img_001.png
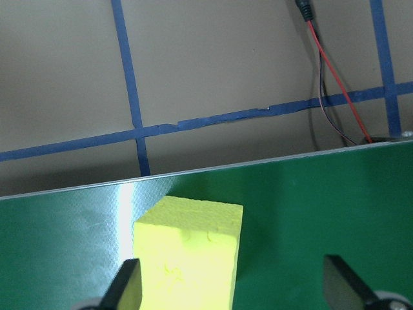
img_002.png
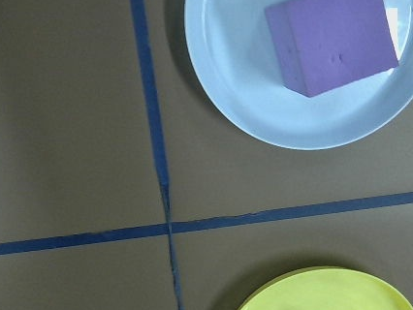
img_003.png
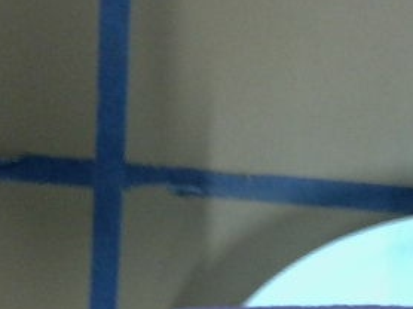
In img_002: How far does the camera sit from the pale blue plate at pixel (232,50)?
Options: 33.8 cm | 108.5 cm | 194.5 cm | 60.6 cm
33.8 cm
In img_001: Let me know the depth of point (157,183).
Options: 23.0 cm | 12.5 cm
23.0 cm
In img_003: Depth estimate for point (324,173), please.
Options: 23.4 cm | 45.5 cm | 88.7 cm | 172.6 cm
23.4 cm
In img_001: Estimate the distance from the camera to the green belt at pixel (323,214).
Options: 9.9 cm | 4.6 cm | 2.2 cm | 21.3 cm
21.3 cm
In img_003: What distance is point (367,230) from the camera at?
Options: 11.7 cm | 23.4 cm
23.4 cm
